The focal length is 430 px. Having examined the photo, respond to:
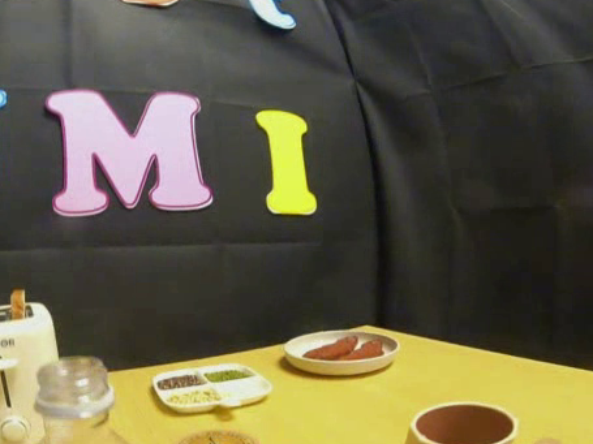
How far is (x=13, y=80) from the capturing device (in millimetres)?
690

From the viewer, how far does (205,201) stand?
93.0cm

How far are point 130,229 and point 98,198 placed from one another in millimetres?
98

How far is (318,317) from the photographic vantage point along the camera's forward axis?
1.122 m

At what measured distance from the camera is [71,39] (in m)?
0.789

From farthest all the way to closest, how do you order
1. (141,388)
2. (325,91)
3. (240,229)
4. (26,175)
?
(325,91) > (240,229) > (26,175) > (141,388)

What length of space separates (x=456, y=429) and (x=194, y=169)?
2.609ft

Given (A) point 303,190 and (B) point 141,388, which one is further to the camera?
(A) point 303,190

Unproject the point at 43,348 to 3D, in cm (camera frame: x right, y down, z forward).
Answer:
(-25.0, 14.8, 35.8)

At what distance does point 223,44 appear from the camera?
1.068m

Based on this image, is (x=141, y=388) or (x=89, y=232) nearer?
(x=141, y=388)

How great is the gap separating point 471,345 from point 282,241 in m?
0.675

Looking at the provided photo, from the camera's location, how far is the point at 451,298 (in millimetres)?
1220

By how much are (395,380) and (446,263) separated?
712 mm

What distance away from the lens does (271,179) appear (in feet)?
3.516

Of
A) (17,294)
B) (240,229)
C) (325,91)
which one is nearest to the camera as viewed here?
(17,294)

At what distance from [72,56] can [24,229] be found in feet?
1.522

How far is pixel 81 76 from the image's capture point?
790 mm

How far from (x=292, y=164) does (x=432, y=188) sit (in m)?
0.461

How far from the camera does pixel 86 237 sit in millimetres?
740

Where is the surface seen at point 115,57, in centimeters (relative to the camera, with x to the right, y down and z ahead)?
(-36.6, -44.4, 85.2)

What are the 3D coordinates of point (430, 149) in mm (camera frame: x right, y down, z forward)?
(438, -260, 1282)
